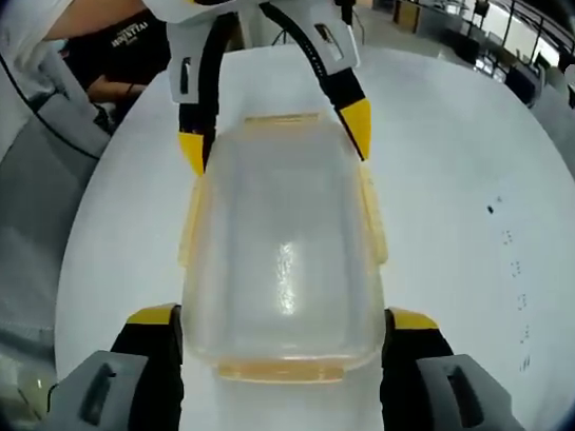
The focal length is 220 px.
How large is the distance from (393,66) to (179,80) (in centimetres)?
45.9

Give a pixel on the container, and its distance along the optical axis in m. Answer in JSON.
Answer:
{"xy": [281, 240], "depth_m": 0.162}

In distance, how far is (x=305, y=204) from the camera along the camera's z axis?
0.571 ft

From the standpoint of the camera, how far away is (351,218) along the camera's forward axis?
162mm

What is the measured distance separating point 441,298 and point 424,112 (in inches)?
11.24

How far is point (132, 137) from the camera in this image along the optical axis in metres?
0.305

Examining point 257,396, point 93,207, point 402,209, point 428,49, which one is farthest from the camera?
point 428,49

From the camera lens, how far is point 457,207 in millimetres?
202

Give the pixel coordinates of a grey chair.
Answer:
(38, 198)

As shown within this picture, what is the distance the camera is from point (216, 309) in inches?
5.23

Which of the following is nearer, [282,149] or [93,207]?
[282,149]

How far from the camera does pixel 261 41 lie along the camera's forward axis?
1684mm

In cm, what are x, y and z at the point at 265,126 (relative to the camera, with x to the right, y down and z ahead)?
(-1.9, -7.7, 18.2)

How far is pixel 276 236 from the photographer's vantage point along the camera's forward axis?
16.4cm

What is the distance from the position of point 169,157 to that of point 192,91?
171mm

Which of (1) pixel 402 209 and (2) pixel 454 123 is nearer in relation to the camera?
(1) pixel 402 209

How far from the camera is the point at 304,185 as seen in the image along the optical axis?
0.594ft

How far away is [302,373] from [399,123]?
313mm

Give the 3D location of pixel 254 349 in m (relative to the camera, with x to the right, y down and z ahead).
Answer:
(-0.019, 0.081, 0.117)
